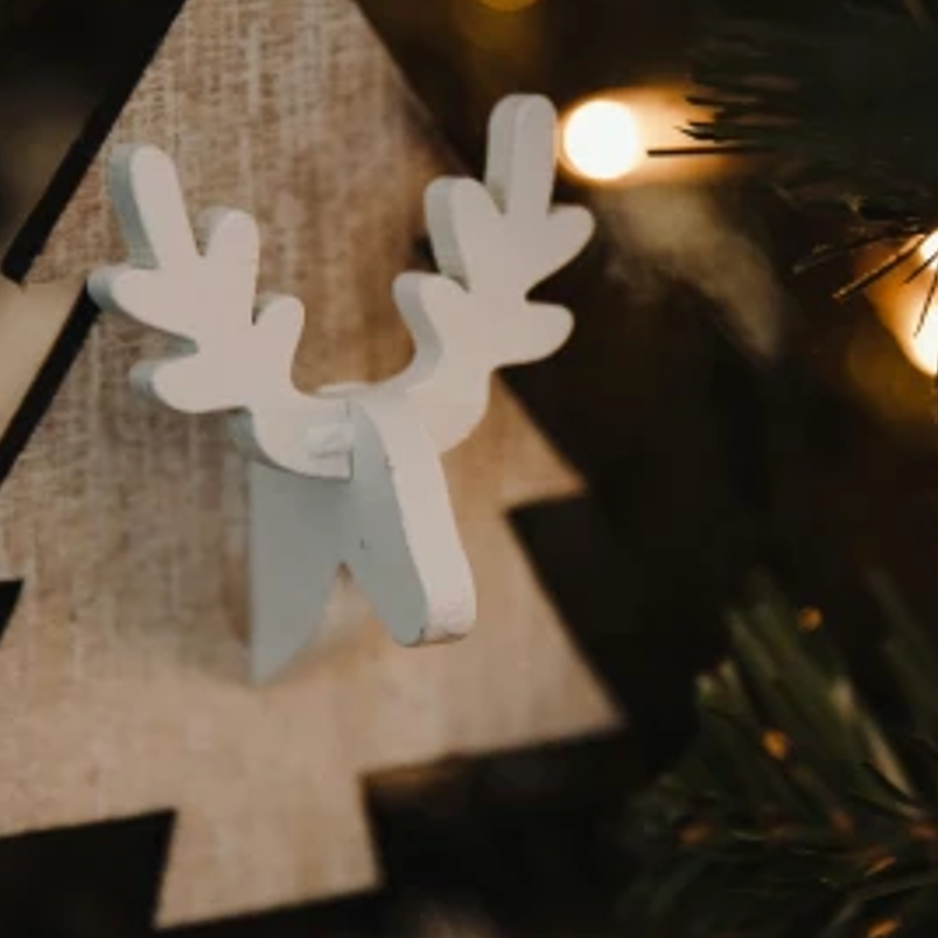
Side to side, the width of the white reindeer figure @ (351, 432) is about 0.04 meters.
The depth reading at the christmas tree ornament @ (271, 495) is 0.29 meters.
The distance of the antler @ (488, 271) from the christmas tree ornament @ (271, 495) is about 0.03 meters.
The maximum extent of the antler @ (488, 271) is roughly 0.03 meters.
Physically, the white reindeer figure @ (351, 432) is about 0.06 meters in length.
